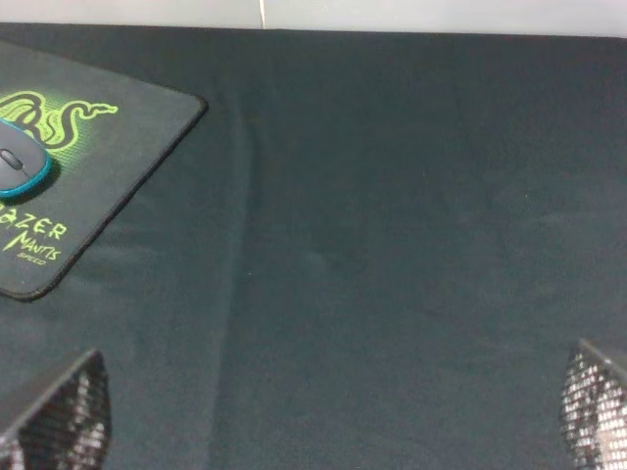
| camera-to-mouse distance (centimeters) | 47 |
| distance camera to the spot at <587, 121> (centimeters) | 53 |
